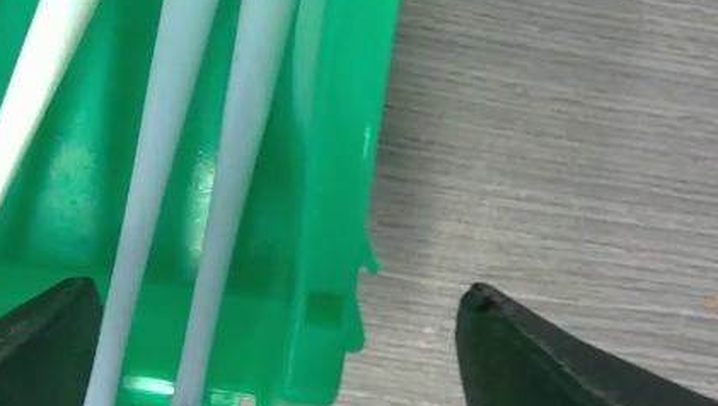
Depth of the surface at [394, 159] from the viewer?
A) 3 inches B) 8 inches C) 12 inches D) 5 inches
B
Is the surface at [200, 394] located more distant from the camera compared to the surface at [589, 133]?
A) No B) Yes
A
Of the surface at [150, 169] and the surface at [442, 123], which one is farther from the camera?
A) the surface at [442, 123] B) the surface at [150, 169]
A
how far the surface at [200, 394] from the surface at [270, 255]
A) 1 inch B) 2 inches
B
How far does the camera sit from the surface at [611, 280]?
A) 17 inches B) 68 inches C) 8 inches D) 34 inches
C
